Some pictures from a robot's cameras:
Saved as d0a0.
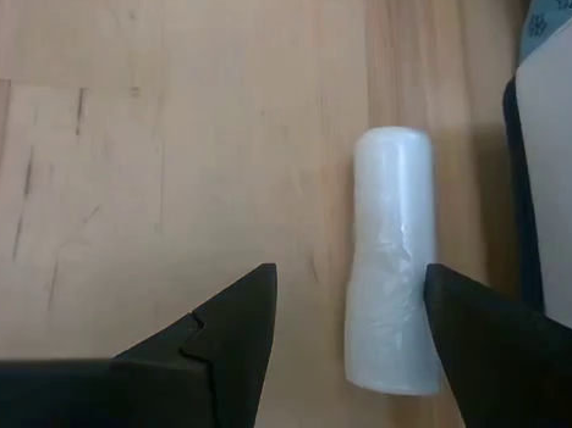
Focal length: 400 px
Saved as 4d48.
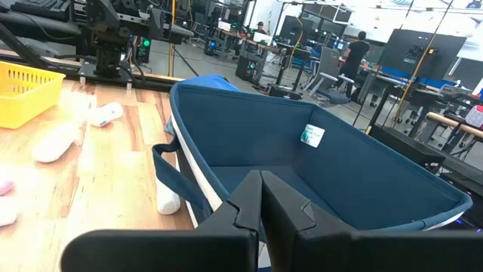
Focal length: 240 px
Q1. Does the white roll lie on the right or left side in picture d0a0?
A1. Right.

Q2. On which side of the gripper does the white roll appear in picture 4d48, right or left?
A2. Left.

